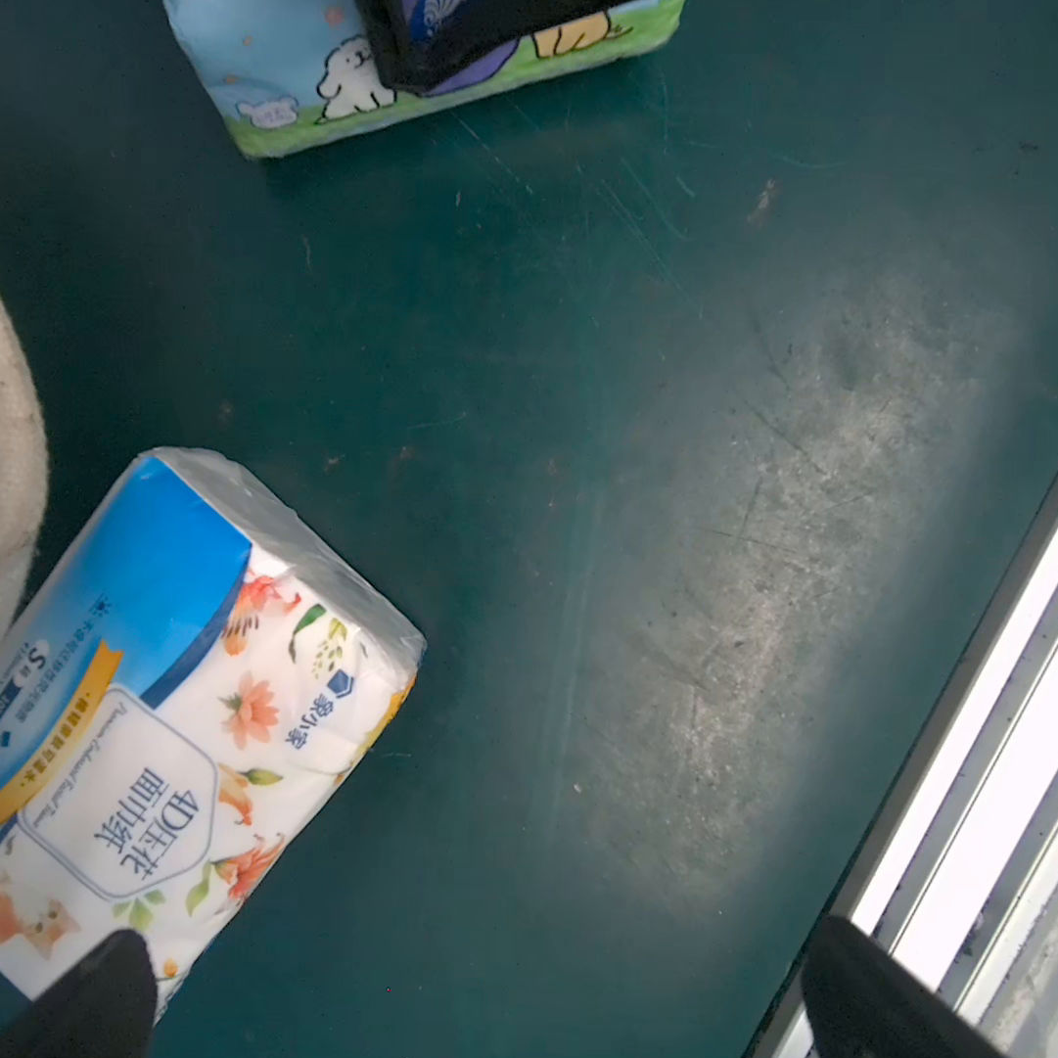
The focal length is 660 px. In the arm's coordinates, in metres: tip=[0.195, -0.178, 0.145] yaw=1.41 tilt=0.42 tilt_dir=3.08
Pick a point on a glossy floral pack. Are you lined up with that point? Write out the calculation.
Glossy floral pack: pixel (202, 676)
Spot straight below the gripper: (494, 676)
Offset right in the picture ≈ -0.068 m
Offset up in the picture ≈ 0.018 m
Picture right, in the arm's axes = (cos(yaw), sin(yaw)) = (cos(1.41), sin(1.41)) = (0.160, 0.987)
Picture up, in the arm's axes = (-sin(yaw), cos(yaw)) = (-0.987, 0.160)
Move = offset right * picture right + offset up * picture up = -0.068 * (0.160, 0.987) + 0.018 * (-0.987, 0.160) = (-0.029, -0.064) m
Goal = tip + move = (0.195, -0.178) + (-0.029, -0.064) = (0.166, -0.242) m
Distance to move = sqrt((-0.029)^2 + (-0.064)^2) = 0.070 m
Lined up (within 0.02 m)? 0.070 >= 0.02, so no
